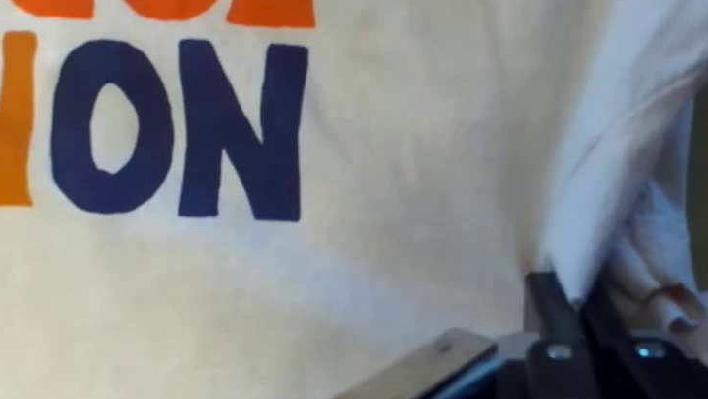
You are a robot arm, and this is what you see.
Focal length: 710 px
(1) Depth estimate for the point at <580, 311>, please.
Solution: 0.14 m
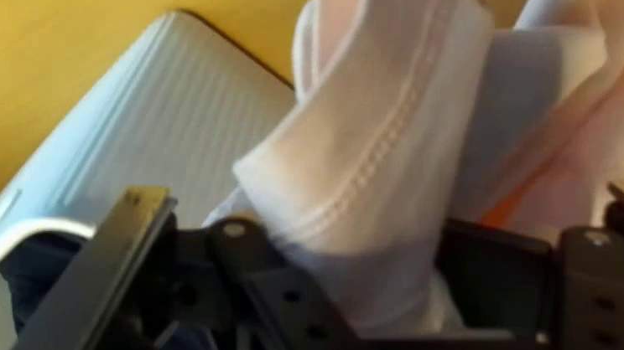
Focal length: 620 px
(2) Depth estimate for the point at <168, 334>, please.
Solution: 0.12 m
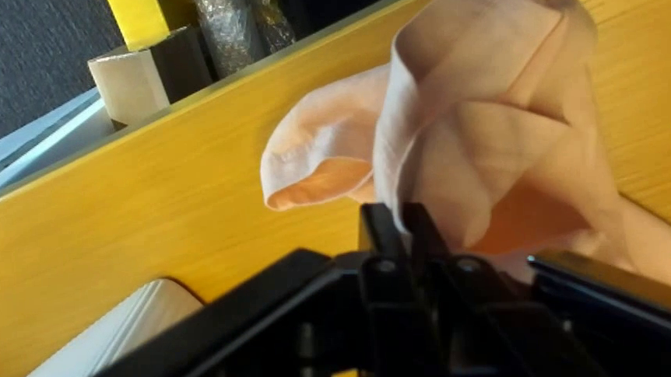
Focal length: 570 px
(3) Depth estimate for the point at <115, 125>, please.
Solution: 0.67 m
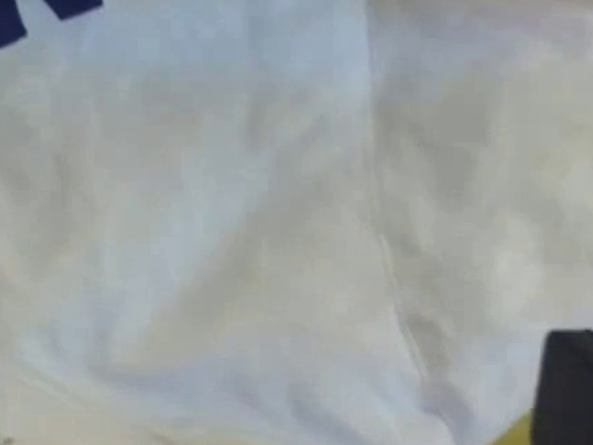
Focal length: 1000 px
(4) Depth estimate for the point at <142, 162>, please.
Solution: 0.26 m
